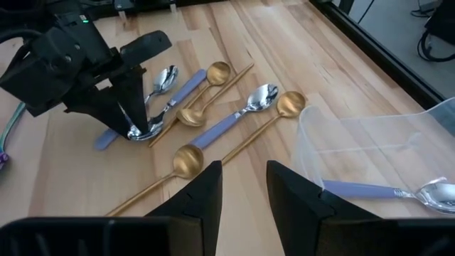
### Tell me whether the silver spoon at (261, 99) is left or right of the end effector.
right

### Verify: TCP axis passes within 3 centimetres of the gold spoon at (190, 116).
nope

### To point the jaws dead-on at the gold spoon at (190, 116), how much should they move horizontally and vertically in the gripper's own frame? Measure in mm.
59 millimetres left and 36 millimetres down

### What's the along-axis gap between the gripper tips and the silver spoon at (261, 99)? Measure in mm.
222 millimetres

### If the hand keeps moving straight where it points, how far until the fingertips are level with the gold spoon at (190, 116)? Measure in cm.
19.5 centimetres

